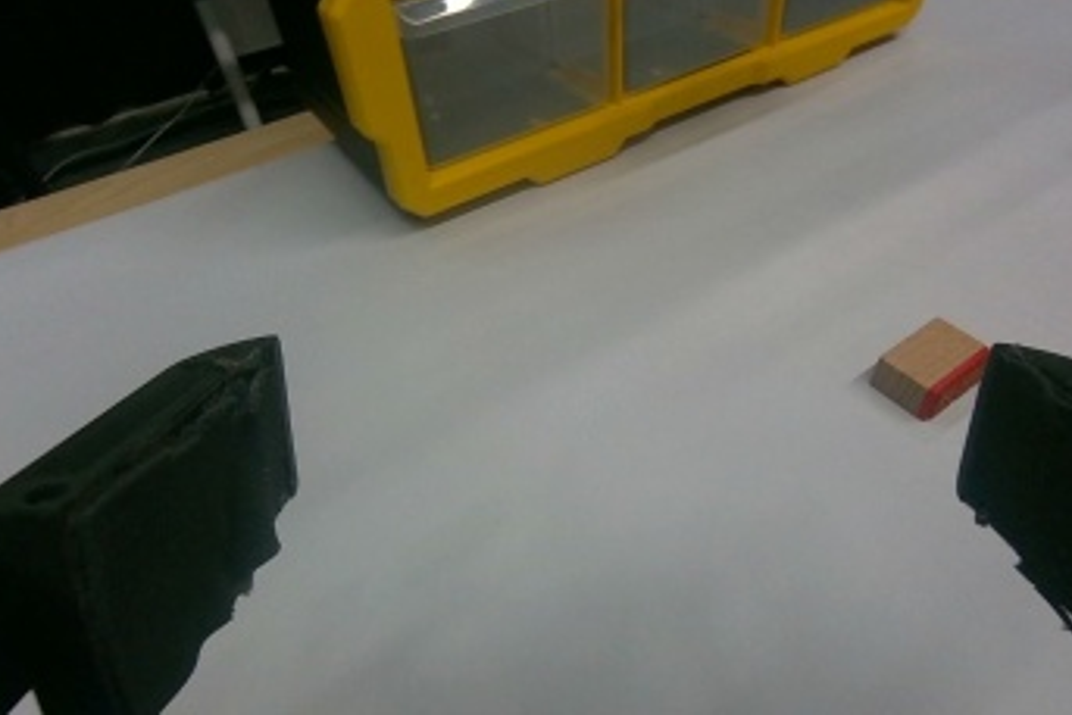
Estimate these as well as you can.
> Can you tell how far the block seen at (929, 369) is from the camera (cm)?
23.8 centimetres
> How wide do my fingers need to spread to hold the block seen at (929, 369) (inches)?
1.1 inches
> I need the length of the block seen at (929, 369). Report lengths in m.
0.038 metres
